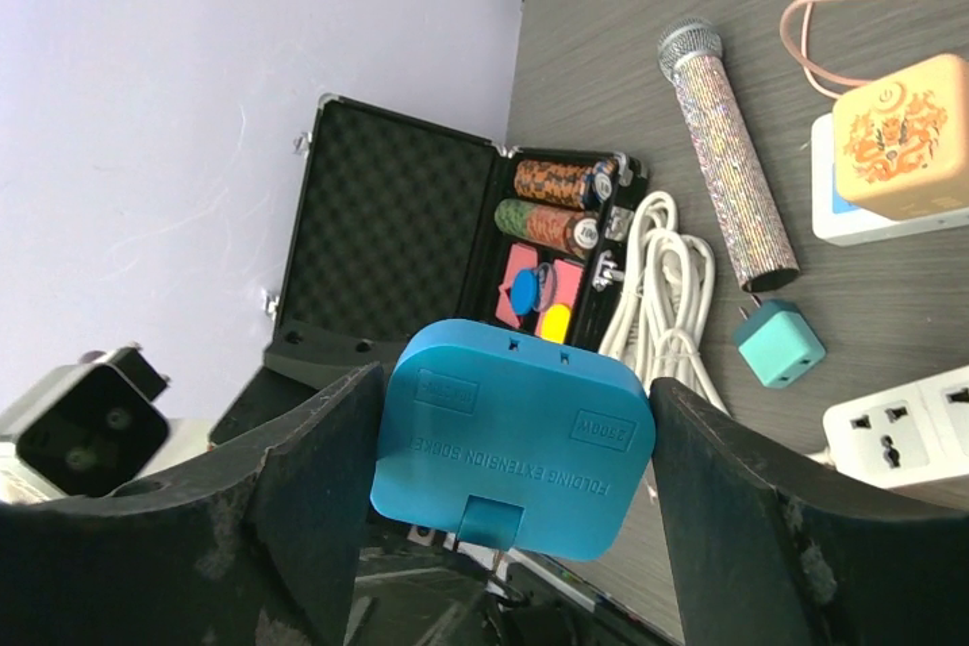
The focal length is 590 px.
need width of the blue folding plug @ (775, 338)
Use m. 0.043m wide.
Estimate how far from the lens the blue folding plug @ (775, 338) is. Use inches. Estimated at 14.6in.
